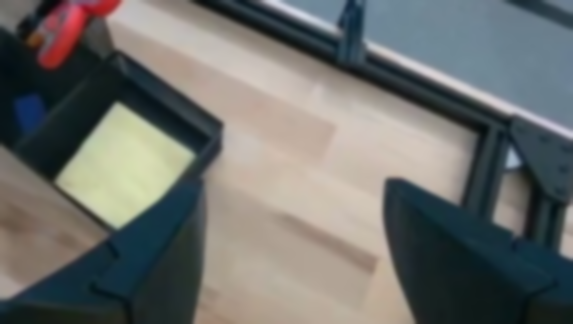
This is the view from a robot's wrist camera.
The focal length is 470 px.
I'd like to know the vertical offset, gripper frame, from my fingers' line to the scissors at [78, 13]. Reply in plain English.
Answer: To line the gripper up with the scissors at [78, 13] in its own frame, it must move 0.7 inches up.
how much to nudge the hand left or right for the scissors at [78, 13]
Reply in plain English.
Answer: The lateral offset of the scissors at [78, 13] from the gripper fingertips is 4.5 inches left.
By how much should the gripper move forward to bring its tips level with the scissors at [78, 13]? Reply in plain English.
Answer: Moving straight along its axis, the tool tip reaches the level of the scissors at [78, 13] after 6.7 inches.
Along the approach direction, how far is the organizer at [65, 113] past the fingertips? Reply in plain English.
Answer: Measured along the approach axis, the fingertips are short of the organizer at [65, 113] by 9.1 inches.
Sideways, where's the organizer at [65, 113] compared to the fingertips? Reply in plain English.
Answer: For the fingers to line up with the organizer at [65, 113], the hand should shift 6.3 inches left.
